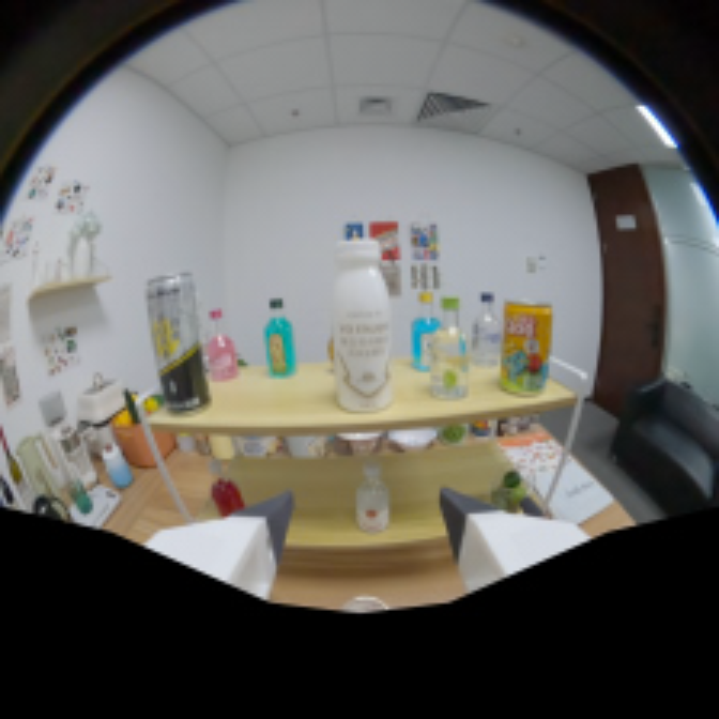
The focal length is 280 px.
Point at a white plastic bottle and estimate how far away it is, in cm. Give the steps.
Location: (361, 309)
Edges: (362, 242), (362, 409)
Apparent size = 409 − 242 = 167 px
Actual size ≈ 14.2 cm
Depth = focal length × actual size ÷ apparent size = 280 × 14.2 ÷ 167 = 23.8 cm
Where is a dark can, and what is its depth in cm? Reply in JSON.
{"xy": [171, 296], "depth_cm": 21.7}
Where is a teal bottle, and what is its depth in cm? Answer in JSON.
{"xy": [277, 332], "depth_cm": 34.1}
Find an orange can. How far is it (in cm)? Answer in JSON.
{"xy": [528, 325], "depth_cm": 23.0}
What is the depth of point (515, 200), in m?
1.801
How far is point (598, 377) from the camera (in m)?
2.192
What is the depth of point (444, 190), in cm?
180.1
